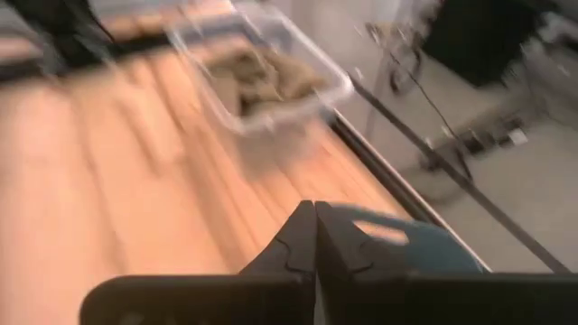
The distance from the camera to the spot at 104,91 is 0.56 m.
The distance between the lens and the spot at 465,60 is 2.08 m.
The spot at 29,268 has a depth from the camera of 0.36 m.
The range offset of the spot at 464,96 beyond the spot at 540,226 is 0.53 m.
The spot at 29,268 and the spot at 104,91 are 0.34 m apart.
